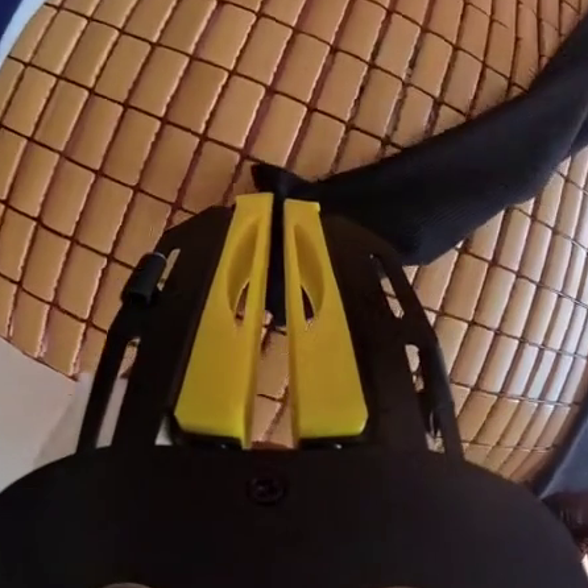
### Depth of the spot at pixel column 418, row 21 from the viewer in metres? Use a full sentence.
From the viewpoint of this photo, the spot at pixel column 418, row 21 is 0.19 m away.

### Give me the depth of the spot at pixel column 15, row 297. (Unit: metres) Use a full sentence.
In this image, the depth of the spot at pixel column 15, row 297 is roughly 0.19 m.

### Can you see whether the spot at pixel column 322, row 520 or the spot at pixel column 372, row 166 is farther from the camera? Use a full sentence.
Checking the spot at pixel column 322, row 520 against the spot at pixel column 372, row 166, the farther from the camera turns out to be the spot at pixel column 372, row 166.

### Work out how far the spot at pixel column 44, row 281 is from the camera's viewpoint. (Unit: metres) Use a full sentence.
The camera is separated from the spot at pixel column 44, row 281 by 0.19 m.

